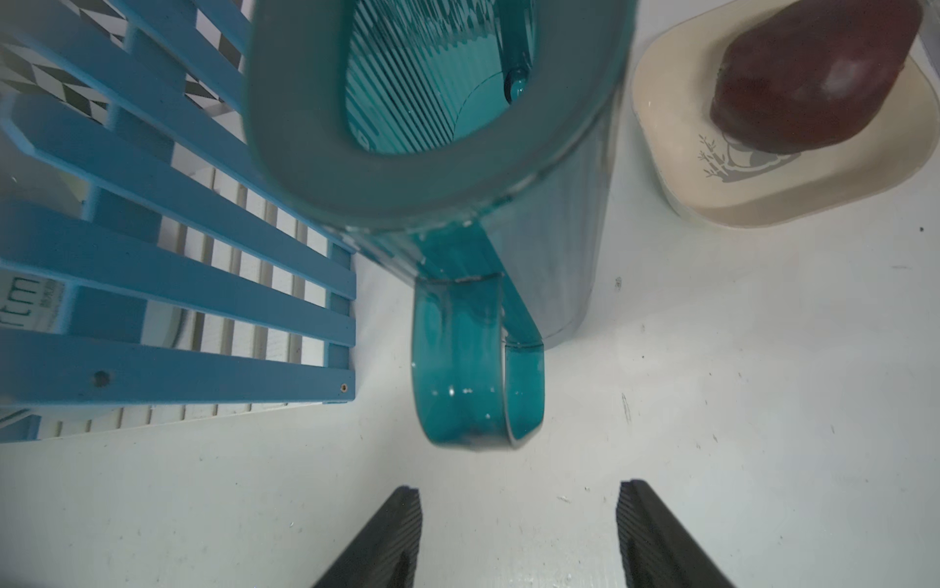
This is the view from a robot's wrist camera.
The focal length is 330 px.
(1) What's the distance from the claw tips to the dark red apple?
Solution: 0.251 m
